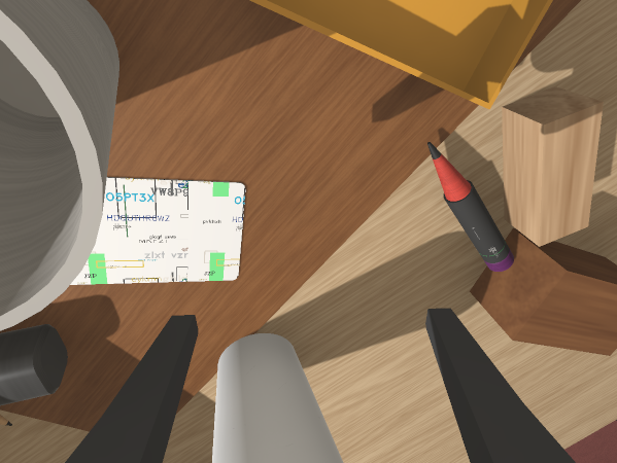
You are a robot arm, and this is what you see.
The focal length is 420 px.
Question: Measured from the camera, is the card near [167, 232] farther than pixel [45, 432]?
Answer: No

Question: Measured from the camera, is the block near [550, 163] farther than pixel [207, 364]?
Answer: No

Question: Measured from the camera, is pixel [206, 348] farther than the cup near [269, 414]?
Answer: Yes

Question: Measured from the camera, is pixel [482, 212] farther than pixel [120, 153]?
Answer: Yes

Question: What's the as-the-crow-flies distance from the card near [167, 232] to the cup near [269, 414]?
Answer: 9.4 centimeters

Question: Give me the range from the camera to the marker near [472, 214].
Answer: 20.9 centimeters

